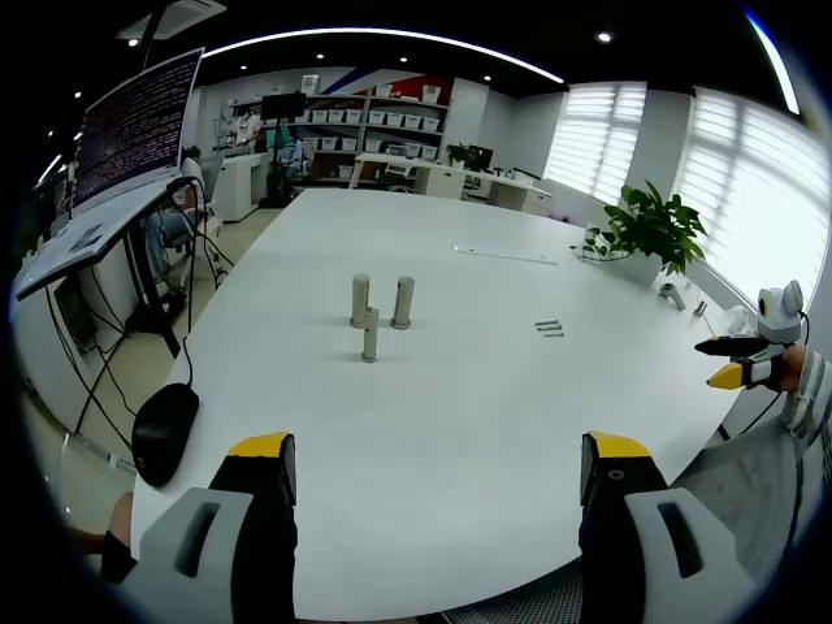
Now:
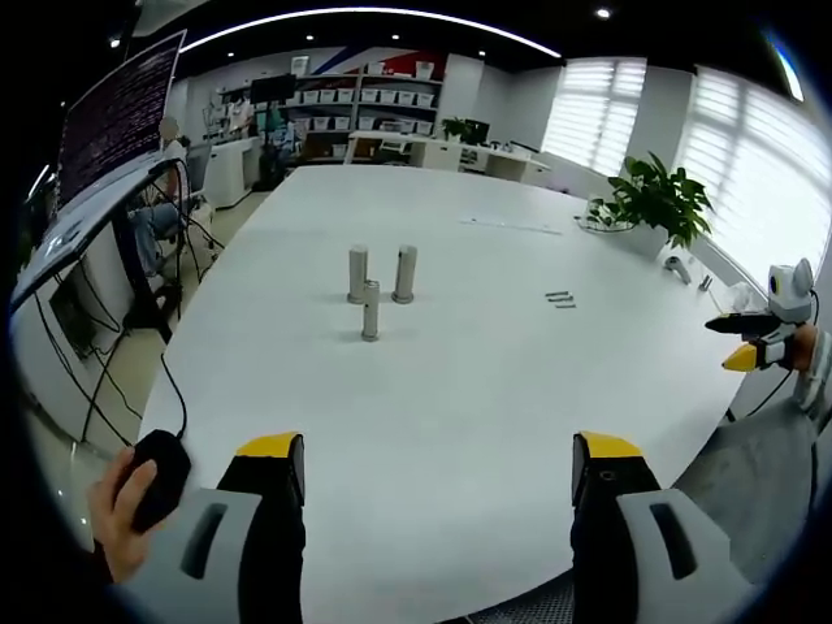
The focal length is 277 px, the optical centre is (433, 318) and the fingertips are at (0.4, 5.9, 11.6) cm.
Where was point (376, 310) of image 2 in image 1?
[375, 334]
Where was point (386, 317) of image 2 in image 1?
[385, 341]
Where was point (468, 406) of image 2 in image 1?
[458, 424]
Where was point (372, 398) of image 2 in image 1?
[368, 414]
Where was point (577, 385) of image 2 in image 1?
[565, 407]
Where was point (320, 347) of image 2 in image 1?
[322, 366]
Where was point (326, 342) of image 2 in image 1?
[327, 363]
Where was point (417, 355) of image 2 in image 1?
[412, 377]
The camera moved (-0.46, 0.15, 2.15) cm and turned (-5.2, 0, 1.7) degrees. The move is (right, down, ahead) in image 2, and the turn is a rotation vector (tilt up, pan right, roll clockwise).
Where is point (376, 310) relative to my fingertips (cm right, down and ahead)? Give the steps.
Same point in image 1: (375, 334)
Lens distortion: small
With the camera's turn undone = (375, 334) rotated by (5.2, 0, -1.7) degrees = (375, 311)
Parallax in x = 375 - 376 = -1 px, too small to triangulate
Depth ≈ 24.6 cm
Right of the camera = (x - centre x) · depth / focal length = (376 - 433) · 24.6 / 277 = -5.1 cm
Down from the camera = (y - centre y) · depth / focal length = (310 - 318) · 24.6 / 277 = -0.7 cm
Offset = (right, down, depth) - fingertips = (-5.1, -0.7, 24.6) - (0.4, 5.9, 11.6) = (-5.5, -6.6, 13.0) cm
Between the fingers? no
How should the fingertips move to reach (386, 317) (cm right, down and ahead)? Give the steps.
Same point in image 1: (385, 341)
Lens distortion: small
With the camera's turn undone = (385, 341) rotated by (5.2, 0, -1.7) degrees = (386, 317)
Parallax in x = 386 - 386 = 0 px, too small to triangulate
Depth ≈ 29.1 cm
Right of the camera = (x - centre x) · depth / focal length = (386 - 433) · 29.1 / 277 = -4.9 cm
Down from the camera = (y - centre y) · depth / focal length = (317 - 318) · 29.1 / 277 = -0.1 cm
Offset = (right, down, depth) - fingertips = (-4.9, -0.1, 29.1) - (0.4, 5.9, 11.6) = (-5.3, -6.0, 17.5) cm
Between the fingers? no
